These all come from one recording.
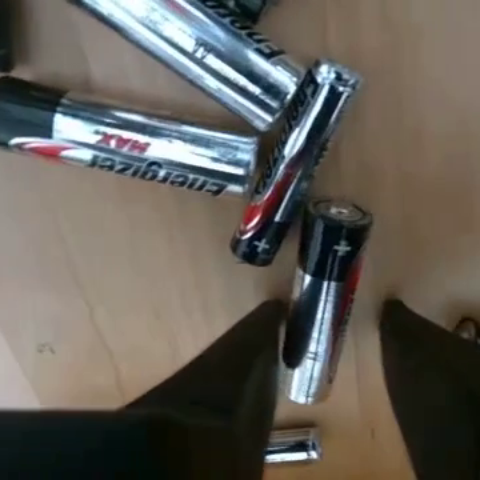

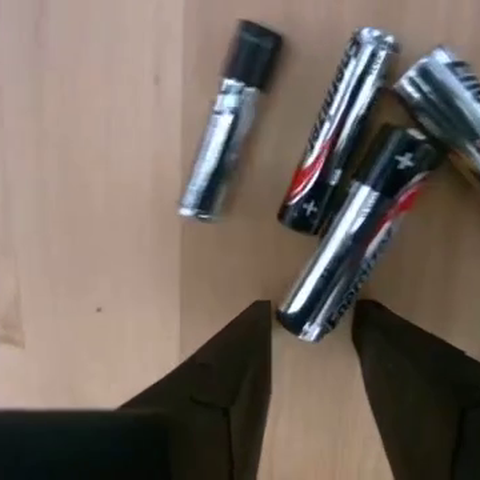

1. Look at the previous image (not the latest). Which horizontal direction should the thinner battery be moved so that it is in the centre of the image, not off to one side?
Left
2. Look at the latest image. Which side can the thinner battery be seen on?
Right
